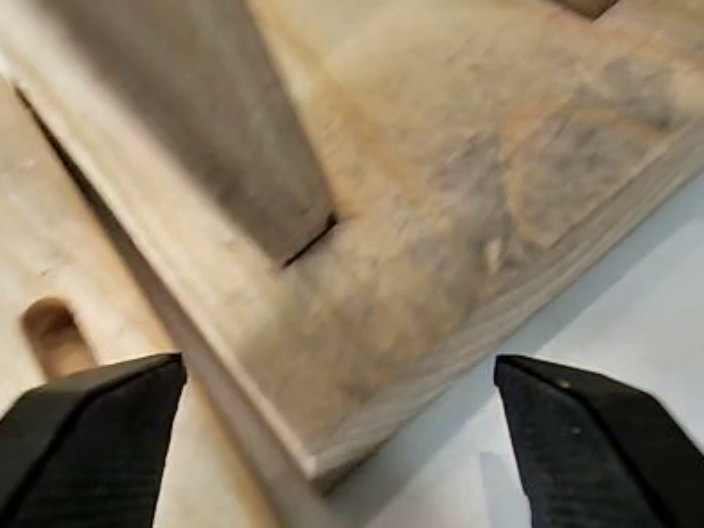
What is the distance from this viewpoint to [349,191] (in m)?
0.116

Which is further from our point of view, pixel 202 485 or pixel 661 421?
pixel 202 485

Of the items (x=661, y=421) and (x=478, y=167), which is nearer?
(x=661, y=421)

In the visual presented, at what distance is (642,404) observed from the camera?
7.0 cm

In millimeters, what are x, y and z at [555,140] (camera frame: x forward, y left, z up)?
(115, -41, 24)

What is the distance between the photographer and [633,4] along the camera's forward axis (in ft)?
0.439

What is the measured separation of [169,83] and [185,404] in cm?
6.6

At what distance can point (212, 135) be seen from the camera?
0.072m

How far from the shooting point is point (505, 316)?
4.24 inches

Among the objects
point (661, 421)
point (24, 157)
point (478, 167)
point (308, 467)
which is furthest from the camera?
point (24, 157)

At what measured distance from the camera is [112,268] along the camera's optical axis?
0.120 meters

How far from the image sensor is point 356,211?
0.113 metres

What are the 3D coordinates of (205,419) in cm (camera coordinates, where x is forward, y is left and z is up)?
(10.4, 2.9, -3.1)

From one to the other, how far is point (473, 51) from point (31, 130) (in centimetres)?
11.7

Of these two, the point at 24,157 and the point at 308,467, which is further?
the point at 24,157

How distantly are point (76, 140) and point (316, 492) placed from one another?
108 millimetres

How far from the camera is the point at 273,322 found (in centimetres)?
10.2

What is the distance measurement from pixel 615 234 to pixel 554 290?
1.8 cm

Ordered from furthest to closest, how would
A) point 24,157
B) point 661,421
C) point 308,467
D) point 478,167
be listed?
point 24,157, point 478,167, point 308,467, point 661,421

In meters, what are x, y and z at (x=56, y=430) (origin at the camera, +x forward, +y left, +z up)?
(0.061, 0.035, -0.019)

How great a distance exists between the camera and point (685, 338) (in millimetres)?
114

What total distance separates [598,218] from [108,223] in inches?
4.67

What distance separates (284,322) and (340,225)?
2.3 centimetres
